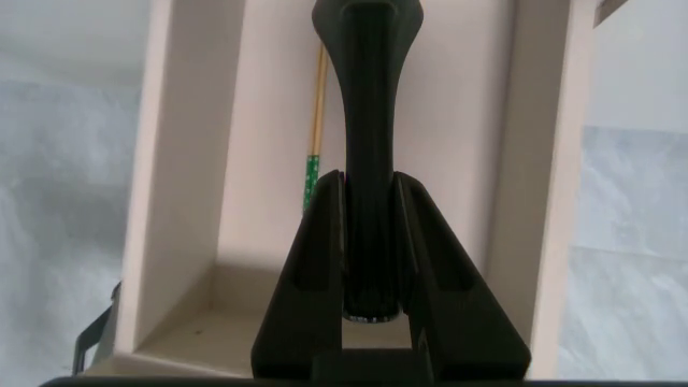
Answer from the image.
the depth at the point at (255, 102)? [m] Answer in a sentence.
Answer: Seen from the camera, the point at (255, 102) lies at a depth of 0.449m.
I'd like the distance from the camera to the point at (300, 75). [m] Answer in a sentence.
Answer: The depth of the point at (300, 75) is 0.442m.
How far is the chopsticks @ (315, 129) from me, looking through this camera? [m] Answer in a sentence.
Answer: The depth at the chopsticks @ (315, 129) is 0.441m.
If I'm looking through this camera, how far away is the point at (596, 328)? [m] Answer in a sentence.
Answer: From the lens, the point at (596, 328) is about 0.659m away.
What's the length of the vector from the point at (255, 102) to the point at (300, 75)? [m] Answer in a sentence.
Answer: The 3D distance between the point at (255, 102) and the point at (300, 75) comes to 0.068m.
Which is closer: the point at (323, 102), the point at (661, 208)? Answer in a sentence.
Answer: Weighing the point at (323, 102) against the point at (661, 208) for camera distance, the nearer is the point at (323, 102).
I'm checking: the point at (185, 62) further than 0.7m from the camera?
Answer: no
